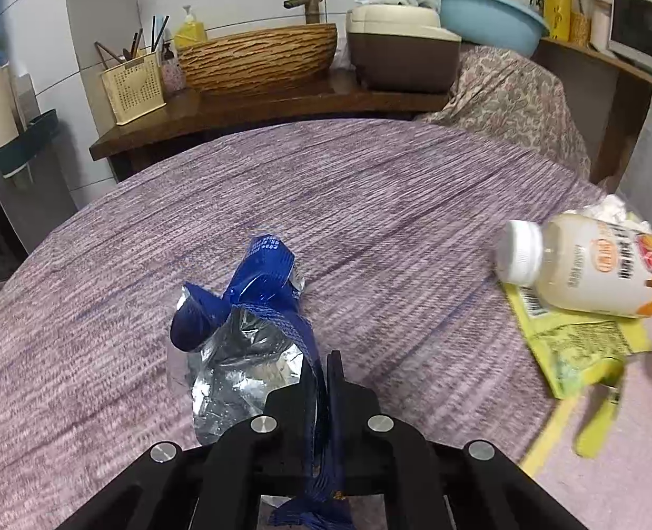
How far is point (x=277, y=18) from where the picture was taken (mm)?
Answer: 775 millimeters
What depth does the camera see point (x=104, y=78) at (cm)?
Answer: 54.7 centimeters
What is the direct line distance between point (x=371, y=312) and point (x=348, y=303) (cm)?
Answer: 1.5 centimeters
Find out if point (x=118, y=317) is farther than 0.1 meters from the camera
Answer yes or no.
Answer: yes
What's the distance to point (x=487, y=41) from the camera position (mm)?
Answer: 565 millimeters
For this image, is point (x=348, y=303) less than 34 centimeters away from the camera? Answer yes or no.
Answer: yes
